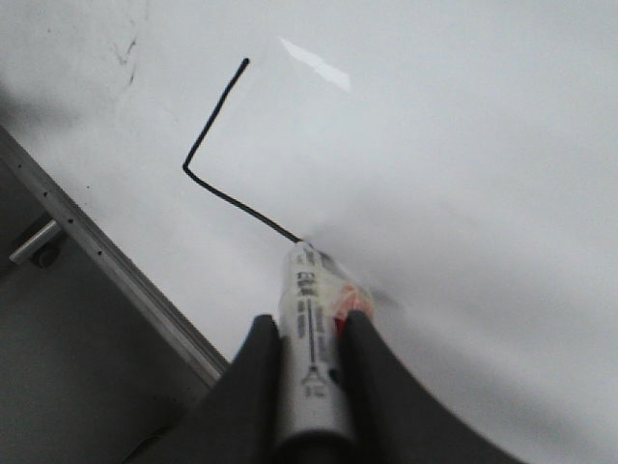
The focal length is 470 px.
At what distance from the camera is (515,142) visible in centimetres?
14.6

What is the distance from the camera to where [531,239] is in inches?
5.88

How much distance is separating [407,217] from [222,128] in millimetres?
93

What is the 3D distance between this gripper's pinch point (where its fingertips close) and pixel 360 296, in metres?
0.04

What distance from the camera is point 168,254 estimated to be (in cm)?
24.5

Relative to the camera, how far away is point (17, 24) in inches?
10.97

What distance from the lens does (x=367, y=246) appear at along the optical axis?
0.18 meters

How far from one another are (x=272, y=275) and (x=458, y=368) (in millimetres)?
85

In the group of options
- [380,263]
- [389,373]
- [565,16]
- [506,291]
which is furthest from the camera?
[380,263]

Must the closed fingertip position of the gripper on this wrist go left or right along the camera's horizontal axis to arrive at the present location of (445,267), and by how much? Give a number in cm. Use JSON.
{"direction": "right", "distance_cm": 4.6}

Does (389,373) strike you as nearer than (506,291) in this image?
Yes

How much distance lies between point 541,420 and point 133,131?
0.22 m

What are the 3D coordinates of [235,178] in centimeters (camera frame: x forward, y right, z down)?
(21.1, -3.5, -1.9)

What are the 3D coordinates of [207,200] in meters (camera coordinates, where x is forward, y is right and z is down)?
(0.222, -0.050, -0.010)

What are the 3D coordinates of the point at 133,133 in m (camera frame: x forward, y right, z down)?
(0.241, -0.091, -0.045)

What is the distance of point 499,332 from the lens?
0.528ft

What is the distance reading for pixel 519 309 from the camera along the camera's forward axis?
156 mm

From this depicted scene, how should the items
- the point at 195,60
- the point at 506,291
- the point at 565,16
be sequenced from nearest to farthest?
the point at 565,16 < the point at 506,291 < the point at 195,60

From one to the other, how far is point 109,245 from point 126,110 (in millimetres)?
81

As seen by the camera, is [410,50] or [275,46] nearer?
[410,50]

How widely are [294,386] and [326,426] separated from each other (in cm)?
1.4

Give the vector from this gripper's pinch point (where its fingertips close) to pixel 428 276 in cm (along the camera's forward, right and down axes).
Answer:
(5.3, 4.1, -1.2)

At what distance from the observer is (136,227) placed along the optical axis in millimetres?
254

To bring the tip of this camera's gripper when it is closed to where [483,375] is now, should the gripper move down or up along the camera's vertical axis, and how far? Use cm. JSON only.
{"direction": "down", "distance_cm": 2.2}

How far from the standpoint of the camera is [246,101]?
199mm

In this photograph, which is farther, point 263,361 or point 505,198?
point 505,198

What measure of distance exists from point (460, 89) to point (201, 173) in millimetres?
123
